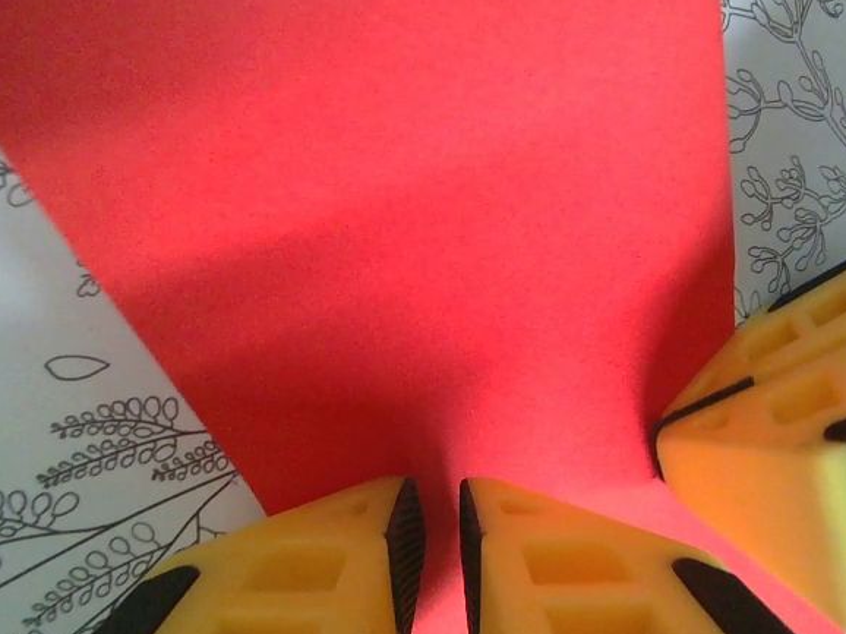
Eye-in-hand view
(1) where's the red paper sheet at [394, 191] from the tool tip, lateral vertical and depth
Measure in millimetres. Roughly is fine.
Solution: 7 left, then 47 up, then 19 forward
